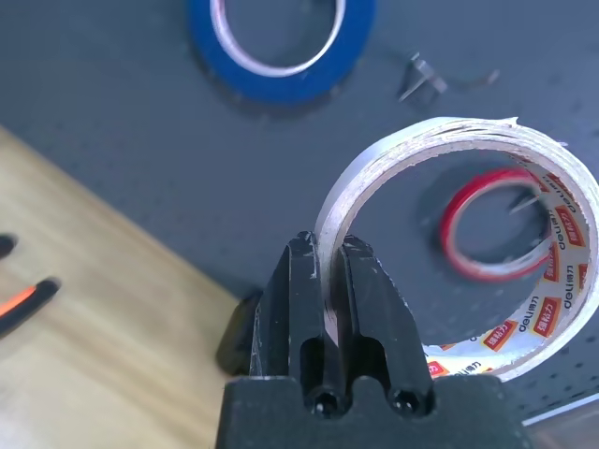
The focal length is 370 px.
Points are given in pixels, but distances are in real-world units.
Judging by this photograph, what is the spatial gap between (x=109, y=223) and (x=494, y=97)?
0.32m

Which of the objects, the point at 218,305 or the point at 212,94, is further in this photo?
the point at 218,305

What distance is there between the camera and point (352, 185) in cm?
10.7

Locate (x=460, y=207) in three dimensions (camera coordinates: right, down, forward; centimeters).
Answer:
(12.0, -1.0, 27.2)

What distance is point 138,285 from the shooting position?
0.30 m

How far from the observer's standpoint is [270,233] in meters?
0.32

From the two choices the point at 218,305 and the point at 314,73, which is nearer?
the point at 314,73

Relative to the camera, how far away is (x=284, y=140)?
282 millimetres

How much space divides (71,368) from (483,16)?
0.33 meters

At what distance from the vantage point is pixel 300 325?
0.08 m

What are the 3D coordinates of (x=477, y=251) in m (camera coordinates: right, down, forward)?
(0.148, 0.024, 0.302)

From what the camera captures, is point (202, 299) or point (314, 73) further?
point (202, 299)

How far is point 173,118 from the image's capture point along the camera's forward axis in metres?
0.29

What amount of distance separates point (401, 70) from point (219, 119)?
0.14m

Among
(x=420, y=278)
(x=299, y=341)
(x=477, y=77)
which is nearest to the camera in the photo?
(x=299, y=341)

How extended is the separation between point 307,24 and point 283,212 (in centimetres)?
14.1

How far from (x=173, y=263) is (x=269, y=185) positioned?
0.12 meters

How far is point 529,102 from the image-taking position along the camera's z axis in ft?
0.80

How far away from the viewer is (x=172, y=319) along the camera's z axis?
11.84 inches

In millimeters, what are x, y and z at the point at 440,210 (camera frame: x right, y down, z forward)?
(113, -9, 291)

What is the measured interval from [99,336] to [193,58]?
205mm

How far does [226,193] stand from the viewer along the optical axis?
312mm

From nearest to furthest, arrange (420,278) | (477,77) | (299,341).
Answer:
1. (299,341)
2. (477,77)
3. (420,278)
